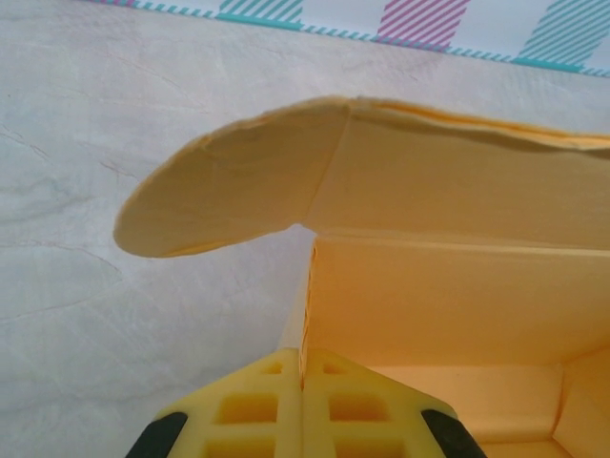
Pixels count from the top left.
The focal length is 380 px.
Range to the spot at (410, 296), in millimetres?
120
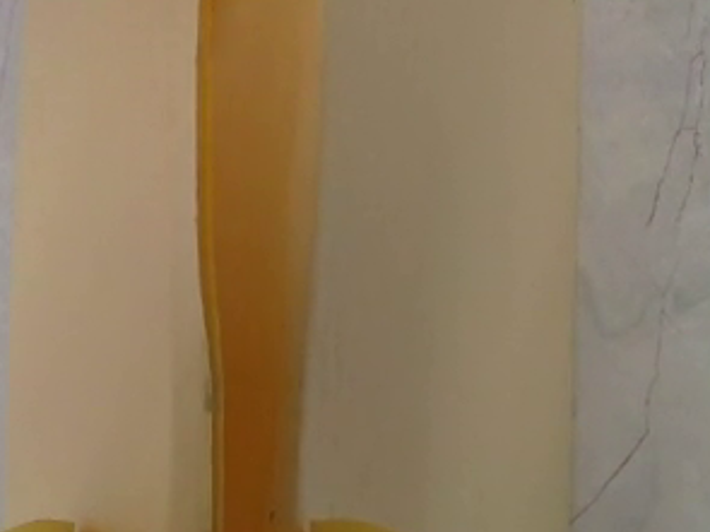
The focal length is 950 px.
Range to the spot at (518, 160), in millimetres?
153
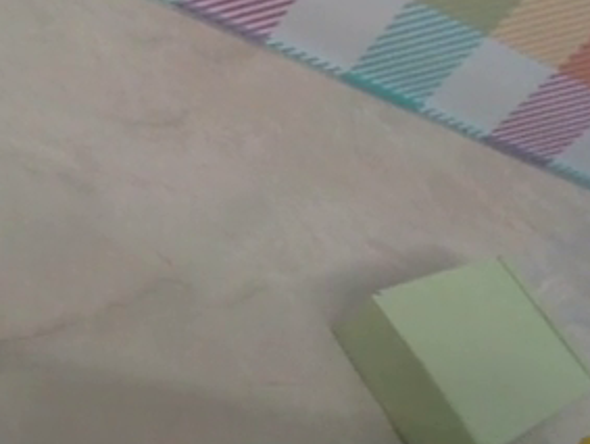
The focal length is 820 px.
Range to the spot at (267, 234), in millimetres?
533
